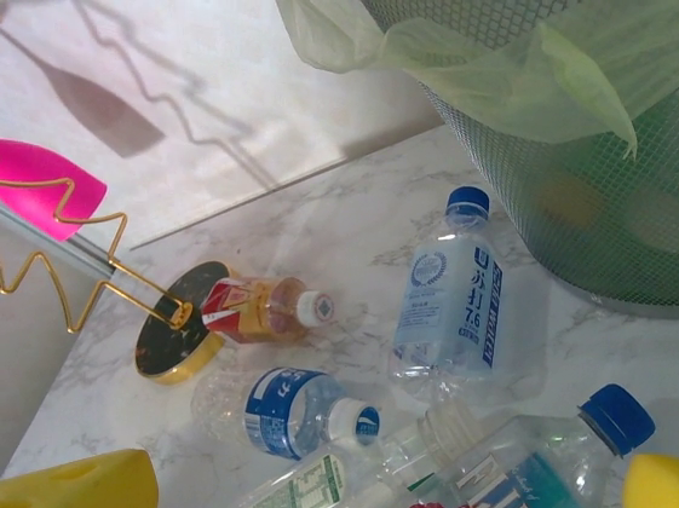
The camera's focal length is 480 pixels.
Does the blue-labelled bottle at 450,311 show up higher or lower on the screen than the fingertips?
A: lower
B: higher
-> B
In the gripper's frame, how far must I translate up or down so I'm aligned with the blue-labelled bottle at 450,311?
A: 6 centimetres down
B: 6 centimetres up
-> A
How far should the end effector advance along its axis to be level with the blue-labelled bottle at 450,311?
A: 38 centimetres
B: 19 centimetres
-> B
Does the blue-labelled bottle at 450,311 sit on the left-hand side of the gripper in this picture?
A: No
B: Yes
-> A
